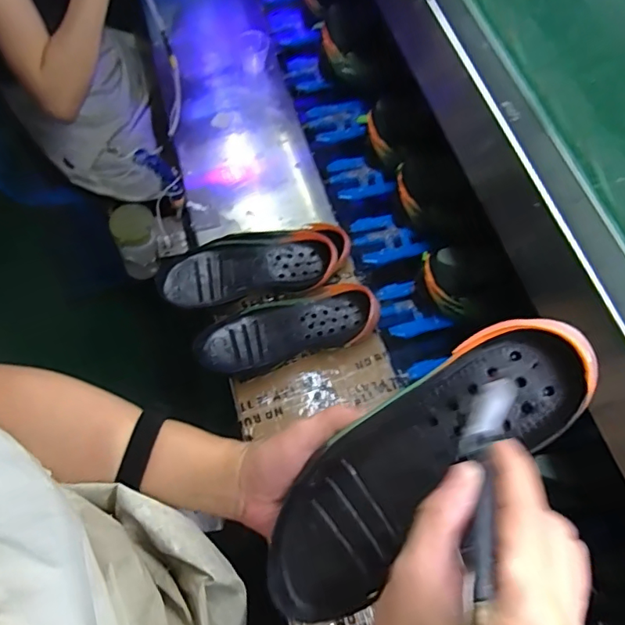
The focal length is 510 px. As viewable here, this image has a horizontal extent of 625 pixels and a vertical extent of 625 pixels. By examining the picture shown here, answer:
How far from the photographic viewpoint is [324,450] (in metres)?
0.38

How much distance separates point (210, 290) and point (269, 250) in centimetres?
10.9

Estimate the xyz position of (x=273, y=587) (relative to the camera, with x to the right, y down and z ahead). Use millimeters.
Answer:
(-28, 195, 351)

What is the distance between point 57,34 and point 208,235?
379 mm

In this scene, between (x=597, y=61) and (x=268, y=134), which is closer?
(x=597, y=61)

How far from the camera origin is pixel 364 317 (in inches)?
28.62

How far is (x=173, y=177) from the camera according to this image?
85.5cm

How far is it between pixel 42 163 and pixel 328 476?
1.30 metres

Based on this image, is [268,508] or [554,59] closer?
[268,508]

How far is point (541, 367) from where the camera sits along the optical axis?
351 mm

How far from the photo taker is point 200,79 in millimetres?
1028

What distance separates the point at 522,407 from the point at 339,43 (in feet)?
2.94

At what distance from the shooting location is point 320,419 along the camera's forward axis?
387 mm

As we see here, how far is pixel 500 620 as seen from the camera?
20.1 cm

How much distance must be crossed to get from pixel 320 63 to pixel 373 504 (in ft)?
3.14

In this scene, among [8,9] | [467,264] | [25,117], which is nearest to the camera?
[467,264]

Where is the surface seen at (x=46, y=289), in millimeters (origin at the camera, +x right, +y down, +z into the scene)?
(-818, -72, 1526)

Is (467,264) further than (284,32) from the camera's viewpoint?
No

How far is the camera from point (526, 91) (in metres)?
0.47

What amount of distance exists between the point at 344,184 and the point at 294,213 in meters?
0.14

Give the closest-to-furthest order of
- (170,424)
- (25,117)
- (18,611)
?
(18,611)
(170,424)
(25,117)

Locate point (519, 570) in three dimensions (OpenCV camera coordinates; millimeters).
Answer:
(86, 107, 211)

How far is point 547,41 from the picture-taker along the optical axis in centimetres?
52.4
